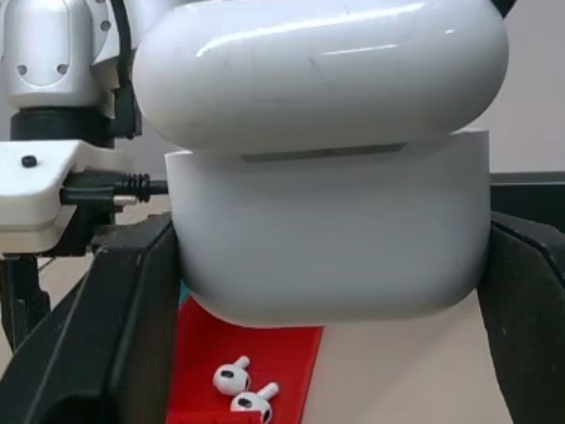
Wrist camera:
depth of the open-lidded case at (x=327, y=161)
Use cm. 8.5 cm
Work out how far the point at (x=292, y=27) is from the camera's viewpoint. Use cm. 7.3 cm
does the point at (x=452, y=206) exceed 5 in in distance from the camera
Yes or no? no
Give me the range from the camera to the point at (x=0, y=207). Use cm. 19.6 cm
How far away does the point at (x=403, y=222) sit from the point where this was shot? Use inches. 3.4 in
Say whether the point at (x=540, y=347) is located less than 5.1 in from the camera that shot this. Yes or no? yes
